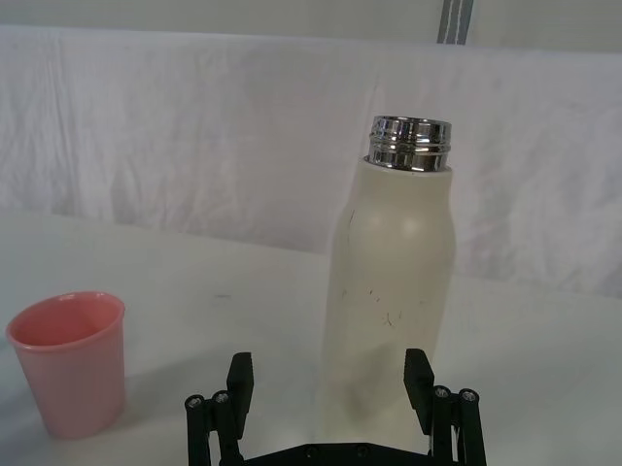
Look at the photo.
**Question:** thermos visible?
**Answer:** yes

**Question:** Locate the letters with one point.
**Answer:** not in frame

